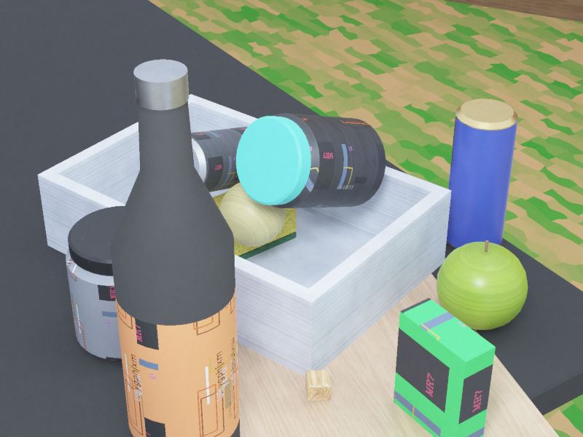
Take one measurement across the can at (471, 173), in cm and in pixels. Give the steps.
Real span ≈ 5.2 cm
Opposite edges: (449, 171), (509, 177)
Apparent span = sqrt((509 - 449)^2 + (177 - 171)^2) = 60 px
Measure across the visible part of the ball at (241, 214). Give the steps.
Real span ≈ 5.5 cm
Opposite edges: (220, 202), (277, 235)
Apparent span = sqrt((277 - 220)^2 + (235 - 202)^2) = 66 px
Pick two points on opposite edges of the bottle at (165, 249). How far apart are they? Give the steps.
Real span ≈ 7.4 cm
Opposite edges: (111, 251), (233, 247)
Apparent span = sqrt((233 - 111)^2 + (251 - 247)^2) = 122 px
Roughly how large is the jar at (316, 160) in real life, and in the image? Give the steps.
Real span ≈ 12.9 cm
Opposite edges: (236, 160), (385, 160)
Apparent span = 385 - 236 = 149 px
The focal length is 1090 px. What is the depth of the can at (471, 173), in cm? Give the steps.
Distance from the camera = focal length * real span / apparent span = 1090 * 5.2 / 60 = 94.5 cm
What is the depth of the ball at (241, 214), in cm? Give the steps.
Distance from the camera = focal length * real span / apparent span = 1090 * 5.5 / 66 = 90.8 cm
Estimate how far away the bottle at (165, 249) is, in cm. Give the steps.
Distance from the camera = focal length * real span / apparent span = 1090 * 7.4 / 122 = 66.1 cm
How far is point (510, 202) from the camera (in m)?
2.79
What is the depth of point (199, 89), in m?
1.26
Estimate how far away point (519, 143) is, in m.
3.05
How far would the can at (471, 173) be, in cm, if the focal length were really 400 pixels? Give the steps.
Distance from the camera = focal length * real span / apparent span = 400 * 5.2 / 60 = 34.7 cm
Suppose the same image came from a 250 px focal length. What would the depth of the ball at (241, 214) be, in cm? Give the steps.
Distance from the camera = focal length * real span / apparent span = 250 * 5.5 / 66 = 20.8 cm
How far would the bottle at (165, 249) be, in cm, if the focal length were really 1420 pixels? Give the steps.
Distance from the camera = focal length * real span / apparent span = 1420 * 7.4 / 122 = 86.1 cm
